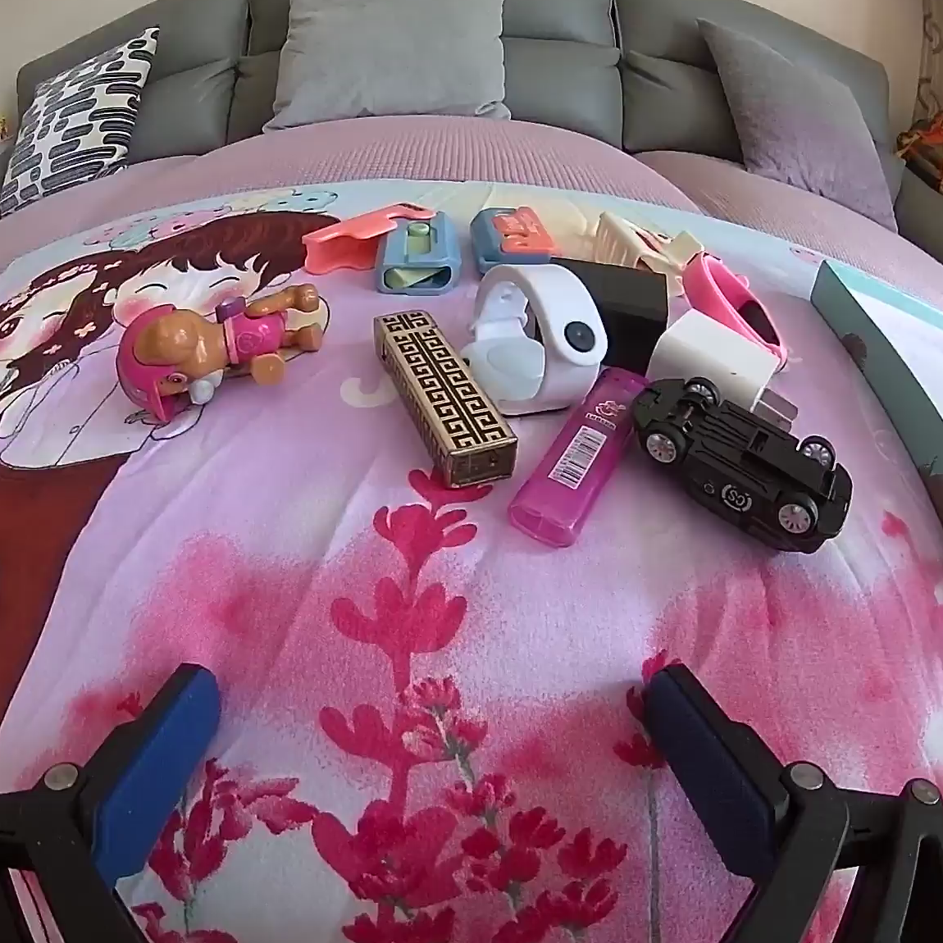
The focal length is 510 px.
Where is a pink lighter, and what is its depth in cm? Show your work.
Pixel: (576, 458)
Edges: (555, 440), (612, 471)
Span in pixels = sqrt((612 - 555)^2 + (471 - 440)^2) = 65 px
Real span: about 1.8 cm
Distance = focal length * real span / span in pixels = 510 * 1.8 / 65 = 14.1 cm
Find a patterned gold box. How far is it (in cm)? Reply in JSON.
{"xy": [445, 397], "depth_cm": 14.4}
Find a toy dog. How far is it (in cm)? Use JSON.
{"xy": [224, 348], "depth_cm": 15.6}
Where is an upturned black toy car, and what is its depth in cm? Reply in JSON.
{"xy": [744, 462], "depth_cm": 12.1}
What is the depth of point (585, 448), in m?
0.137
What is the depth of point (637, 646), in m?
0.109
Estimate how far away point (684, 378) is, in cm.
15.5
